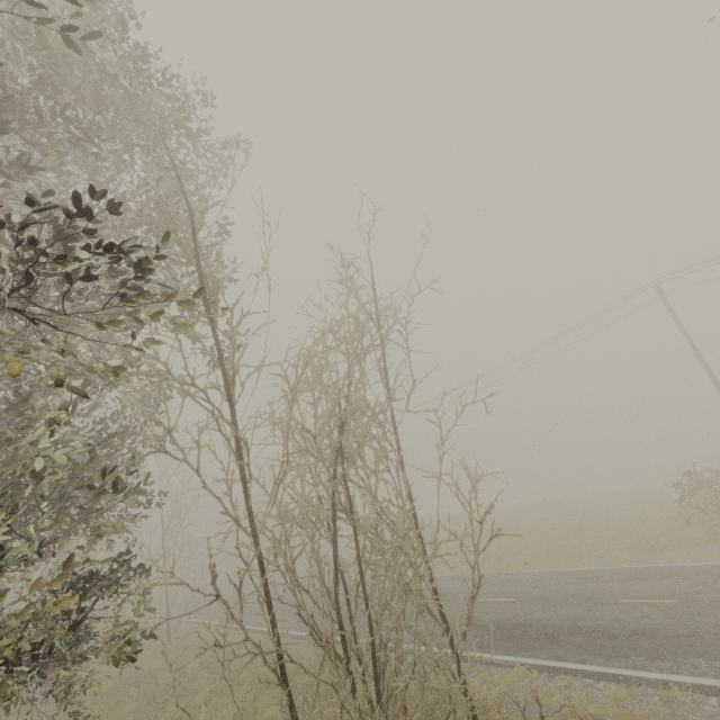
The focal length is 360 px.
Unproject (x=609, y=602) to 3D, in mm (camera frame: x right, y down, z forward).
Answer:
(7847, 7634, 11336)

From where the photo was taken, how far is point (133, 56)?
7020 millimetres

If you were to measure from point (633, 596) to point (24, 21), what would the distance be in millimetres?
20863

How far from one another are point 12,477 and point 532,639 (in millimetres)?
13004

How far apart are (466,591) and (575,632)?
6152 millimetres

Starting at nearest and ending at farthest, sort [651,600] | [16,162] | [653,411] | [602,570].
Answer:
[16,162] → [651,600] → [602,570] → [653,411]

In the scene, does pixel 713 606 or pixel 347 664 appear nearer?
pixel 347 664

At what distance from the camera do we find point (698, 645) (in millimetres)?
8352

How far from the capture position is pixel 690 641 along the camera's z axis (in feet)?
28.0

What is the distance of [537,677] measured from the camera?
9.07 m

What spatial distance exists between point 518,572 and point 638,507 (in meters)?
10.2

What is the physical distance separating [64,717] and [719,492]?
2828cm

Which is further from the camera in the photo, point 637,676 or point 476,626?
point 476,626

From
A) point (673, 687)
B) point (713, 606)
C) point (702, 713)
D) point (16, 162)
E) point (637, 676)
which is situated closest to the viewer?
point (16, 162)

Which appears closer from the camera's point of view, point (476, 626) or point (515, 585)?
point (476, 626)

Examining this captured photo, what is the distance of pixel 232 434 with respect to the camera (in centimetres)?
644

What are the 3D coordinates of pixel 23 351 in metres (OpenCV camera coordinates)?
(-2.15, -0.05, 2.30)

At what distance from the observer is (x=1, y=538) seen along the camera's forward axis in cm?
333

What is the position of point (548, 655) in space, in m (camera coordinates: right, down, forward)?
(5.03, 7.89, 9.62)
